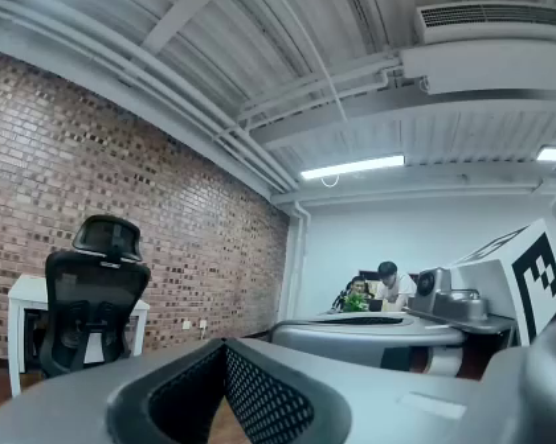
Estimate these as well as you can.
The real-world distance between the chair near column 94, row 299 and the point at column 129, row 311 is approximately 0.21 m.
The vector from the point at column 367, row 186 to the point at column 306, row 264 has a length of 1.59 m.
The range from the camera to the chair near column 94, row 299 is 0.60 m.
From the point at column 163, row 234 to the point at column 216, row 292 it is 1.01 m.
Depth-wise, the point at column 236, row 60 exceeds the point at column 129, row 311 by 0.81 m.
